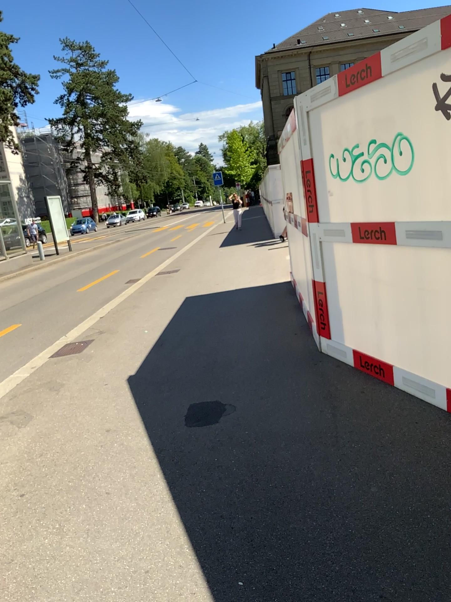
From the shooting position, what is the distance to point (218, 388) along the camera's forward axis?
3939 millimetres

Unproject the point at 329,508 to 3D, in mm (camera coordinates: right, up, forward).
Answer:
(464, -944, 2283)

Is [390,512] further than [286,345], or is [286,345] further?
[286,345]

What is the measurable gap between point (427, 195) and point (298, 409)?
5.12 feet

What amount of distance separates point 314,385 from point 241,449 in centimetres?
99

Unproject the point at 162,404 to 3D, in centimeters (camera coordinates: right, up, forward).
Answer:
(-48, -79, 377)

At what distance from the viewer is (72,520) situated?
98.2 inches

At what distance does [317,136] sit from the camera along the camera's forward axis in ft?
12.6

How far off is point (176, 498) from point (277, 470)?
0.54m

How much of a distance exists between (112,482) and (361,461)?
136cm

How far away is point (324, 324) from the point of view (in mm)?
4426

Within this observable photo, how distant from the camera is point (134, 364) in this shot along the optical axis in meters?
4.99

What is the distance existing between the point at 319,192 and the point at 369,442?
204 centimetres

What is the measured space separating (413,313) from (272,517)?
62.6 inches

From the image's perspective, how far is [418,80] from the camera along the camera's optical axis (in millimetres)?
2695

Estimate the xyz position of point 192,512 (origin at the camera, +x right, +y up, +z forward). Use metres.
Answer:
(-0.16, -1.01, 2.40)

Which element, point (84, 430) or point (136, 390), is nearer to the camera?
point (84, 430)

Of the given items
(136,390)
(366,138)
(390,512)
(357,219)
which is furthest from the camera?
(136,390)

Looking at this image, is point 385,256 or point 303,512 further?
point 385,256

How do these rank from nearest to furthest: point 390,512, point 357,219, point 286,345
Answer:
point 390,512
point 357,219
point 286,345

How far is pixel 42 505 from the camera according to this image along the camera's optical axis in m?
2.67

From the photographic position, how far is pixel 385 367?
3576 mm

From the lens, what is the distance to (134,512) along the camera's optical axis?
2.48 meters
